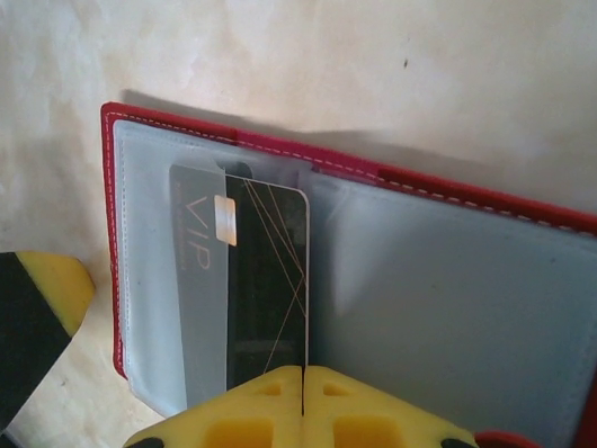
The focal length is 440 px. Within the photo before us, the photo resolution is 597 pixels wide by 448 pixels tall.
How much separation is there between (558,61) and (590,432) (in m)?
0.061

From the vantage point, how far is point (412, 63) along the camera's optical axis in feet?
0.276

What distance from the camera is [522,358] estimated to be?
3.01 inches

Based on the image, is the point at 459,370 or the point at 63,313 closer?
the point at 459,370

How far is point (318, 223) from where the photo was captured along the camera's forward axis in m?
0.098

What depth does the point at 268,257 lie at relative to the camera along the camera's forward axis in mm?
104

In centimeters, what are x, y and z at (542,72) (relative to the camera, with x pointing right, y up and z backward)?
(4.0, 2.5, -7.1)

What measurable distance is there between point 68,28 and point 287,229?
0.419 ft

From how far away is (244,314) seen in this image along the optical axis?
11.3 centimetres

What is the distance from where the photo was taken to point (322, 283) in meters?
0.100

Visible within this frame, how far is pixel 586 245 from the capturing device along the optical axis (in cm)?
6.8

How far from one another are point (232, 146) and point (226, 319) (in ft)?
0.149

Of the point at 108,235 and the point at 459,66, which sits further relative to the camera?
the point at 108,235

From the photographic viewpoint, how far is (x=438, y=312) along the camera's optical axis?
85 millimetres

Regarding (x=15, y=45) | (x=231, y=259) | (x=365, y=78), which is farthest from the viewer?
(x=15, y=45)

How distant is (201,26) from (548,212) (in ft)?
0.317

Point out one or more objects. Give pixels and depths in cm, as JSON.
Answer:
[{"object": "black credit card", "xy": [268, 274], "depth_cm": 10.5}]

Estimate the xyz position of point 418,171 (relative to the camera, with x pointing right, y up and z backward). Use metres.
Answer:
(0.024, 0.010, -0.087)
